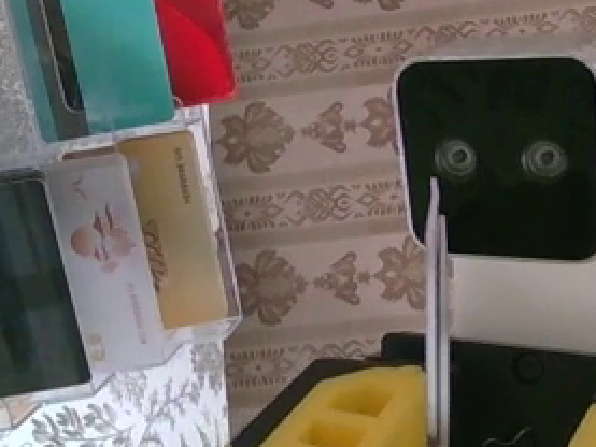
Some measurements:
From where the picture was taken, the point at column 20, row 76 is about 349 mm away.
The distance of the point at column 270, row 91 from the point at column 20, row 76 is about 461 mm.
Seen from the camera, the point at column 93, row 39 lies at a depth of 352 mm.
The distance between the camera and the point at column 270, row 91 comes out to 798 mm.
